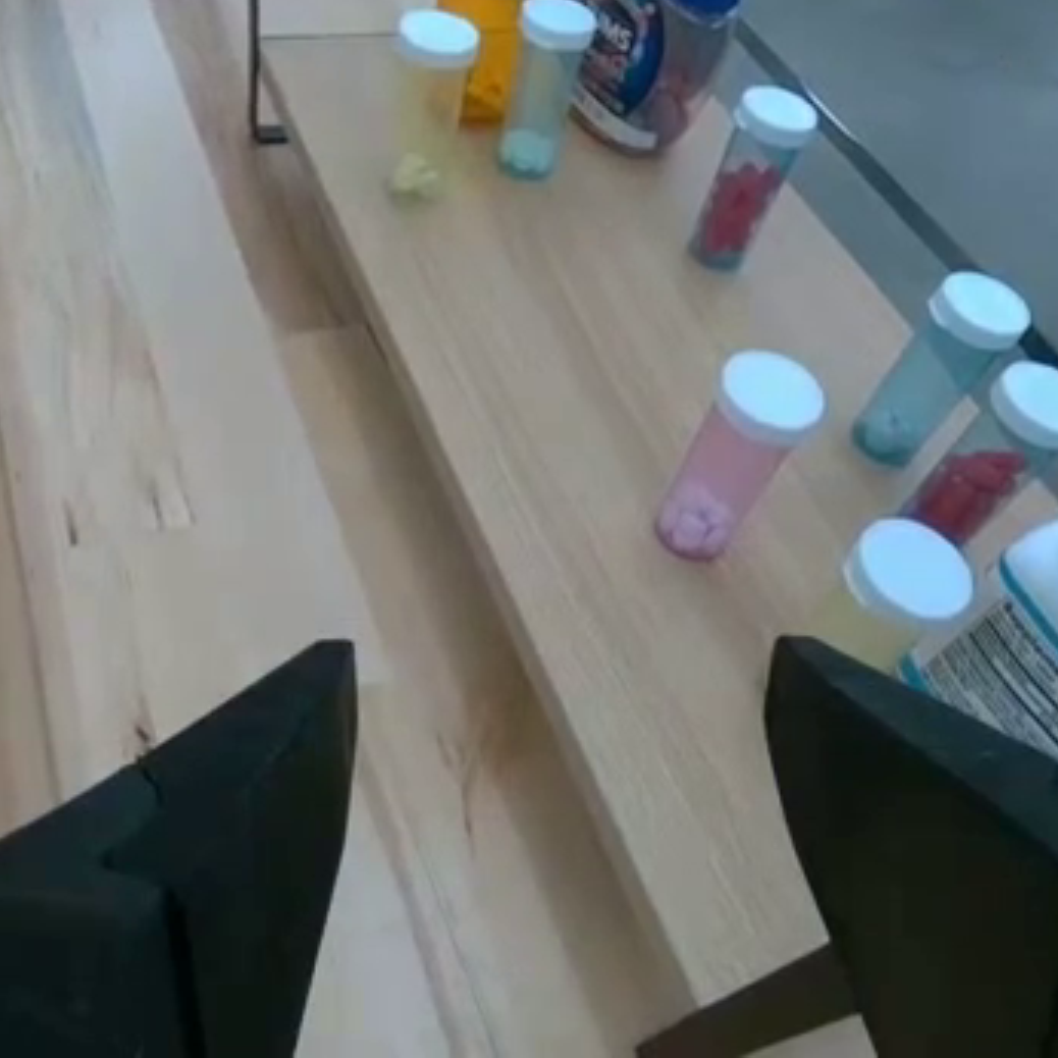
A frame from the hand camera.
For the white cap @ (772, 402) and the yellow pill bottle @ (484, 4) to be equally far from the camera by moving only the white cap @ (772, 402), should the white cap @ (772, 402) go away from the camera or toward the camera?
away from the camera
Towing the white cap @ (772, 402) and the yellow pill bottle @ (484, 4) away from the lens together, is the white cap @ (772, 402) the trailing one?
yes
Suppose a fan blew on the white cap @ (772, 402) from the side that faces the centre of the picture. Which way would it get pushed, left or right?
right
